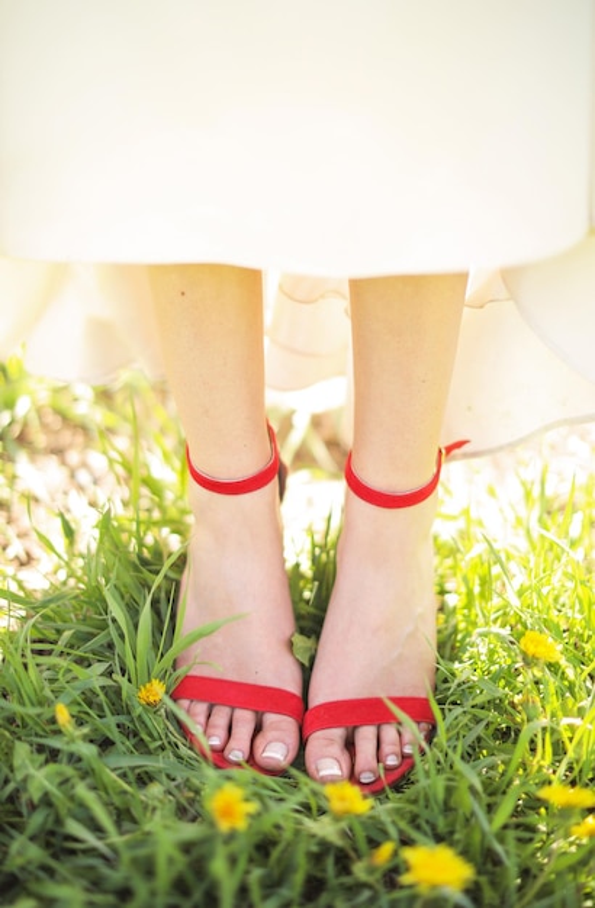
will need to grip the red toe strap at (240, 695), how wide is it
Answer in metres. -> around 0.019 m
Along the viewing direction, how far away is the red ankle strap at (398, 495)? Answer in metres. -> around 1.036 m
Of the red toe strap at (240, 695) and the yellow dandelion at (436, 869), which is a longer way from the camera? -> the red toe strap
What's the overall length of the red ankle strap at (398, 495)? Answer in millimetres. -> around 87 mm
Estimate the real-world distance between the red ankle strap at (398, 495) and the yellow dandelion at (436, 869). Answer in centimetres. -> around 31.9 cm
